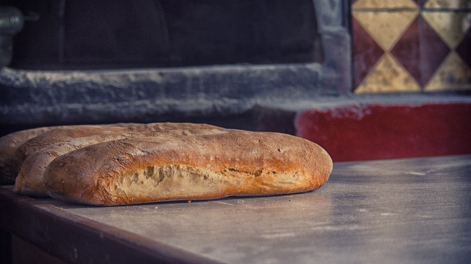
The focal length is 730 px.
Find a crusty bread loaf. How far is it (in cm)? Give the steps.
Position in the image: (187, 168)
Endpoints: (44, 176), (330, 160)
Apparent span = sqrt((330 - 44)**2 + (176 - 160)**2) = 286 px
Physical span ~ 34.0 cm
Depth = focal length * physical span / apparent span = 730 * 34.0 / 286 = 86.8 cm
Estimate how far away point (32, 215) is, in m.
0.848
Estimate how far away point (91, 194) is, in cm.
84.8
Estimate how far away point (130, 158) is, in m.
0.859
